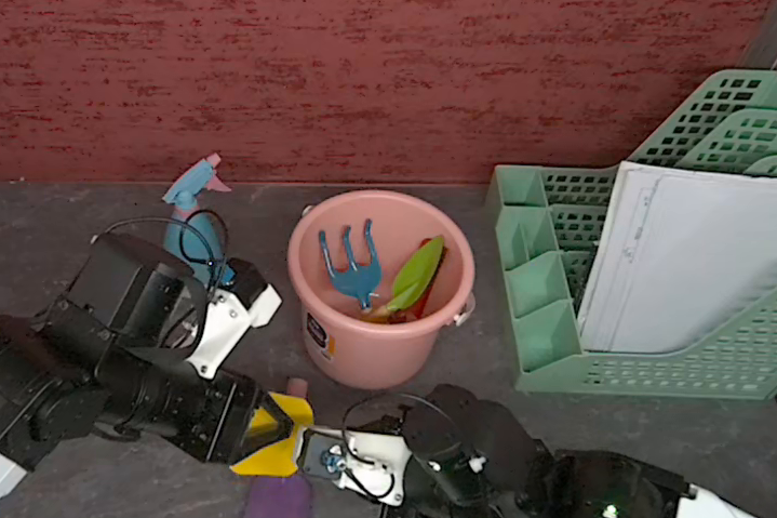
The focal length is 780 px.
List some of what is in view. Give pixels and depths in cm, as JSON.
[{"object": "green plastic file organizer", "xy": [551, 220], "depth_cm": 108.6}]
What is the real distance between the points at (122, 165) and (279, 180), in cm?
25.0
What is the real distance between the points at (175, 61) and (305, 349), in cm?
43.6
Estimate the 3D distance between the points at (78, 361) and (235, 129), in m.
0.74
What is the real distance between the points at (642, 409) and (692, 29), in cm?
51.0
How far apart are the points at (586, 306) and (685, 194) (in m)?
0.18
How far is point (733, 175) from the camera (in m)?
0.85
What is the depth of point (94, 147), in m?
1.22
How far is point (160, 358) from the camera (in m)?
0.55
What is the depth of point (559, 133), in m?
1.19
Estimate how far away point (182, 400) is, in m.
0.56
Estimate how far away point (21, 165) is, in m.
1.24
